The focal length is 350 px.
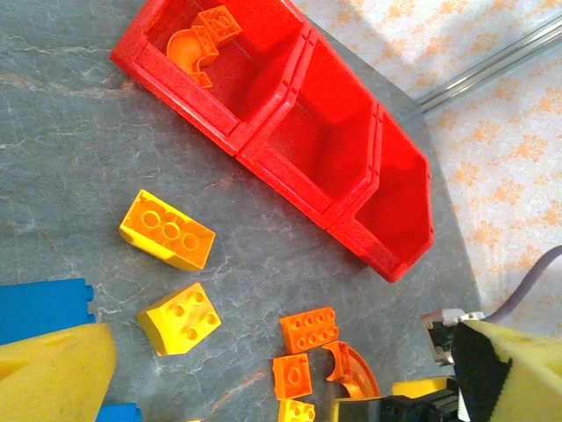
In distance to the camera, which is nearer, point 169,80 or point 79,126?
point 79,126

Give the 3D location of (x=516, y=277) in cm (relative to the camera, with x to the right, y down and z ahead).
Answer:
(45.4, 12.4, 64.7)

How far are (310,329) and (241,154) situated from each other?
169 mm

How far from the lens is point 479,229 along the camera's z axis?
71.2 cm

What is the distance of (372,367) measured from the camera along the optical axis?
0.373 m

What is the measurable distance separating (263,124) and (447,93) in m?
0.672

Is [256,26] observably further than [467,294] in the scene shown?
No

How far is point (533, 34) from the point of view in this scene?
67.7 cm

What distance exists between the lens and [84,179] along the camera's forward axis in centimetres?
23.6

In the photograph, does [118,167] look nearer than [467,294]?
Yes

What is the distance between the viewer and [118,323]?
0.220 meters

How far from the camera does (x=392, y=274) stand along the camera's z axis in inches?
15.51

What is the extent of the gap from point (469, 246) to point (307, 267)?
523 mm

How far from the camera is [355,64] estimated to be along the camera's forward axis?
2.058ft

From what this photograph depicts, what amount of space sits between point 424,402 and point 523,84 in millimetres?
720

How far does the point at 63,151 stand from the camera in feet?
0.763

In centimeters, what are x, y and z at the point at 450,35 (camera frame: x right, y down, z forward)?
(33.8, -34.3, 66.7)
